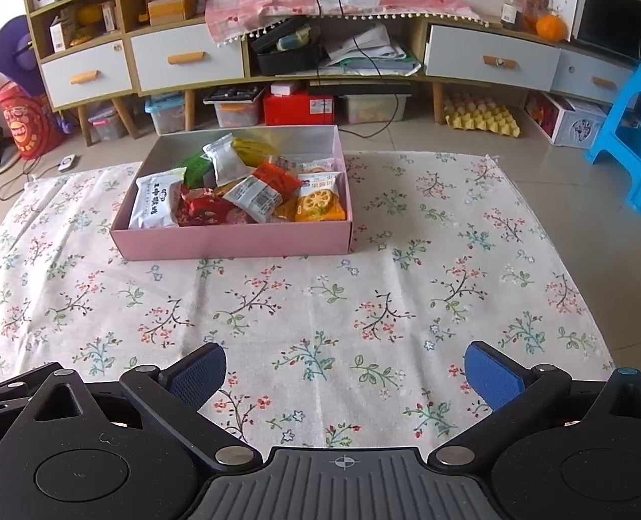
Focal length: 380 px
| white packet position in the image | 157,201 |
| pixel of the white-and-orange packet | 258,192 |
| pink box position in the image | 235,240 |
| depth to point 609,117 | 92.0 cm |
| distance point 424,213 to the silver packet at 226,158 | 22.5 cm |
